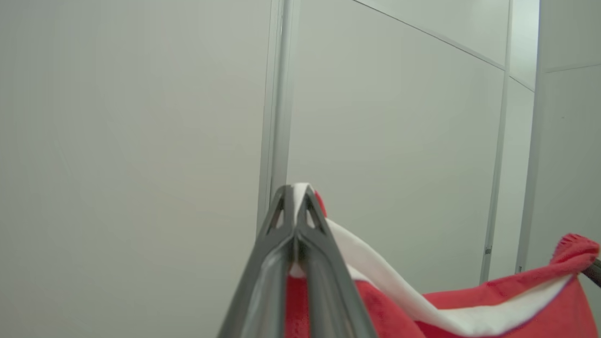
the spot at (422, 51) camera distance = 81.9 cm
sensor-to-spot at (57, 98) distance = 38.3 cm
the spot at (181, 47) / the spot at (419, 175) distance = 77.2 cm
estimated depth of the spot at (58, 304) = 41.9 cm
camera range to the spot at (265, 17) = 53.6 cm
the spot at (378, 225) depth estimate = 80.7 cm
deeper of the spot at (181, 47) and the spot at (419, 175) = the spot at (419, 175)
